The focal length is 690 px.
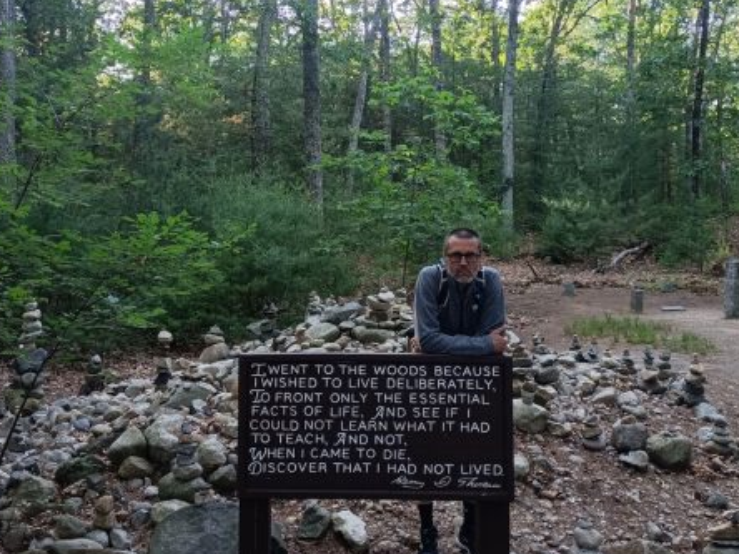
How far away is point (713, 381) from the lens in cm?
788

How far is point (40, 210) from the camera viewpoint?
31.6 feet

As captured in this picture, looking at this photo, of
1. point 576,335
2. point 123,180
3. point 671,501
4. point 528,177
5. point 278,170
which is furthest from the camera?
point 528,177

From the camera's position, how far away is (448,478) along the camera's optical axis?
3489 mm

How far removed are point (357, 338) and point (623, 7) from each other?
3170 cm

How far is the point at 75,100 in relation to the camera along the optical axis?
477 cm

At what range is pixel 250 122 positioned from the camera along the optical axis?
72.0 ft

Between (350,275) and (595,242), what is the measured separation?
1172 cm

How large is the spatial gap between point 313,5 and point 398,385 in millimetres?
12927

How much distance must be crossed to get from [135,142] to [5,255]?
41.4 ft

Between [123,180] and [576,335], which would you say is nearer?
[123,180]

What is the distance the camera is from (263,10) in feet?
55.5

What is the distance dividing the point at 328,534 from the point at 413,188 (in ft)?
24.0

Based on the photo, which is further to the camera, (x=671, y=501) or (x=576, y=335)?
(x=576, y=335)

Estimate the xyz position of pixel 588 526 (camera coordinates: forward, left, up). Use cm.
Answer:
(439, -132, -152)

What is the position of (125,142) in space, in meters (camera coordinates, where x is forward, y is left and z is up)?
(16.09, 5.86, 3.24)

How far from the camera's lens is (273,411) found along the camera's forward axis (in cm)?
344

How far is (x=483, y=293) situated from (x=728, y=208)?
80.8 feet

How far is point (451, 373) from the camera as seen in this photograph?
351cm

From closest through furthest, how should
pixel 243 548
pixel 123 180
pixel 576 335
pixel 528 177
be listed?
1. pixel 243 548
2. pixel 123 180
3. pixel 576 335
4. pixel 528 177

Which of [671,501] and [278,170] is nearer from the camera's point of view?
[671,501]

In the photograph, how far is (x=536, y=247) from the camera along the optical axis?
73.2ft

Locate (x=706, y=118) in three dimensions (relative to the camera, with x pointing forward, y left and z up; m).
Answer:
(22.76, -10.75, 5.09)
